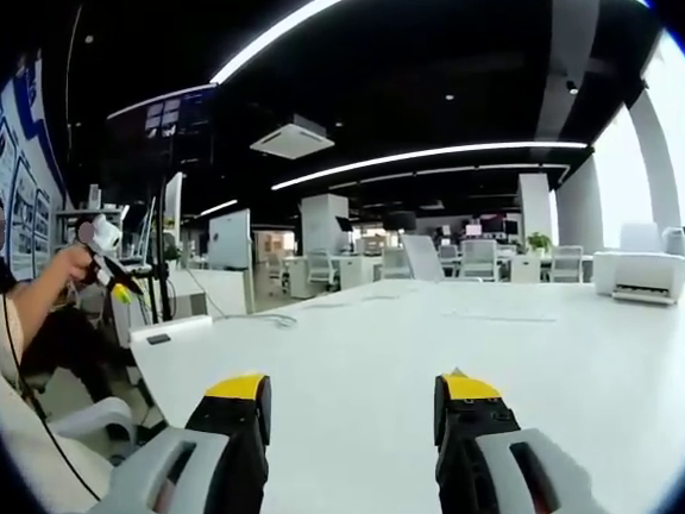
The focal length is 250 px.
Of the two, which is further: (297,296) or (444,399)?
(297,296)

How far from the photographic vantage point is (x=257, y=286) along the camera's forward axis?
15.906 ft

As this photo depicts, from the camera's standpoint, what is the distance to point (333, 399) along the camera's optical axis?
0.251 m

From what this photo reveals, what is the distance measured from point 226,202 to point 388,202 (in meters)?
3.497

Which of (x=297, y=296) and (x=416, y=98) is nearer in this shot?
(x=416, y=98)

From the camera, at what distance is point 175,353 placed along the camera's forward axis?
34.5 centimetres

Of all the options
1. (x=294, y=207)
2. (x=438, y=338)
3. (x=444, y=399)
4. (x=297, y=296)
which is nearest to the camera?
(x=444, y=399)

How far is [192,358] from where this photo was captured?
1.106 feet

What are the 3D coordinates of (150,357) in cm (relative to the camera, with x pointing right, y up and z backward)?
(-33.7, -17.1, -31.5)

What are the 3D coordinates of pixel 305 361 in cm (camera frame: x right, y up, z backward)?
(-5.9, -15.9, -35.9)

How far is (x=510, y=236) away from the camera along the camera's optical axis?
448.6cm

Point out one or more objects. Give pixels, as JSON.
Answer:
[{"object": "white boxy printer", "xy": [639, 276]}]

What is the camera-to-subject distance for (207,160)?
2.585 feet

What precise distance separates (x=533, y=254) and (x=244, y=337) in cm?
368.6

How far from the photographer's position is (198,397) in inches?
9.04

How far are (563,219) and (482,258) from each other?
342.4cm

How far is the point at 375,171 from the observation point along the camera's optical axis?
4.766 meters

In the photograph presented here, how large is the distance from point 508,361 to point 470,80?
2937mm
